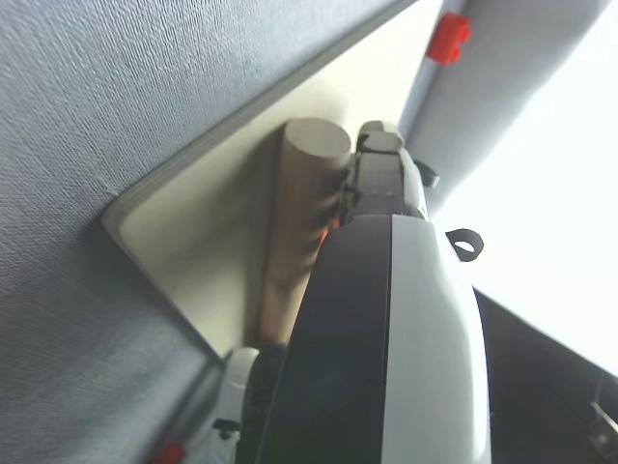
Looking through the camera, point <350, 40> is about 14 cm away.
